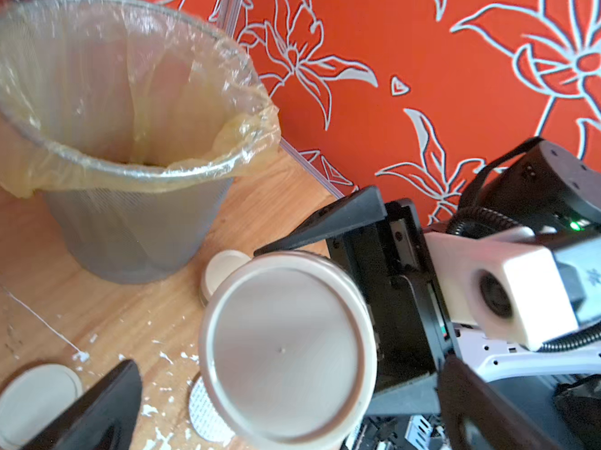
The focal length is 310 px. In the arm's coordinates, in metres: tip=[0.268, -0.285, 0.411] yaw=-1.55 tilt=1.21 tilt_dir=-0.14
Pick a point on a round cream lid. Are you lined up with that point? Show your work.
Round cream lid: pixel (286, 331)
Going straight down, the gripper lands at: (245, 399)
Error right in the picture ≈ 0.010 m
Error up in the picture ≈ 0.021 m
Picture right, in the arm's axes = (cos(yaw), sin(yaw)) = (cos(-1.55), sin(-1.55)) = (0.021, -1.000)
Picture up, in the arm's axes = (-sin(yaw), cos(yaw)) = (1.000, 0.021)
Move = error right × picture right + error up × picture up = 0.010 × (0.021, -1.000) + 0.021 × (1.000, 0.021) = (0.021, -0.010) m
Goal = tip + move = (0.268, -0.285) + (0.021, -0.010) = (0.289, -0.295) m
Distance to move = √(0.021² + (-0.010)²) = 0.023 m
Lined up (within 0.02 m)? 0.023 ≥ 0.02, so no
